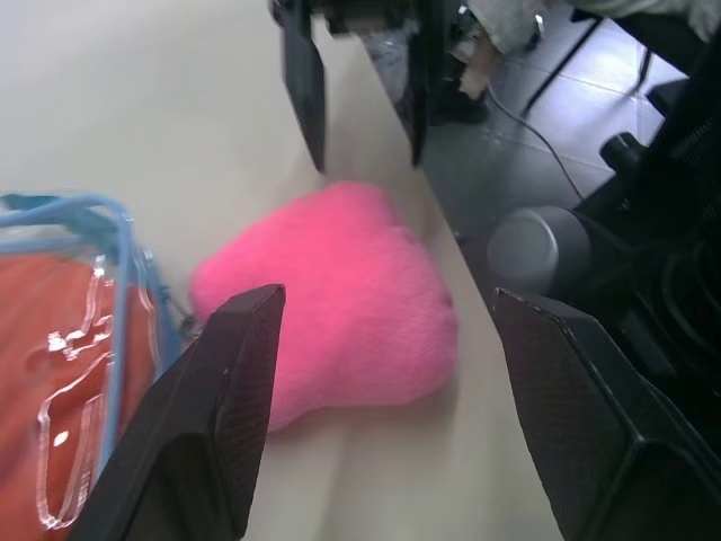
is the spot at pixel column 450, row 232 more distant from the lens than the spot at pixel column 617, row 102
(yes/no) no
So how far away from us is the spot at pixel column 615, row 378 in this picture, in cm? Just the number. 6.5
Depth of the spot at pixel column 710, row 335 from the viewer, in cm? Just the number. 29.7
